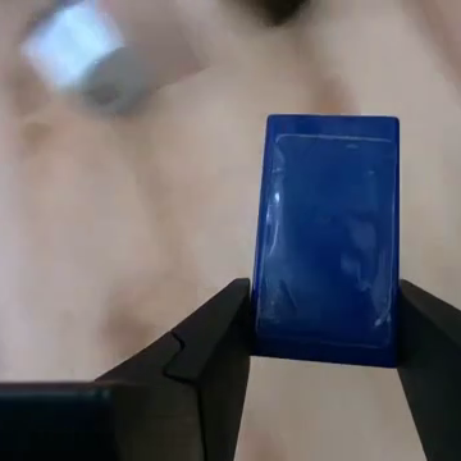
Question: How long is the blue block at pixel (325,266) please?
Answer: 60 mm

Question: Does the blue block at pixel (325,266) fit in 18 mm of space side to side?
Answer: no

Question: Please tell me the depth of the blue block at pixel (325,266) as seen from the camera.
Answer: 99 mm

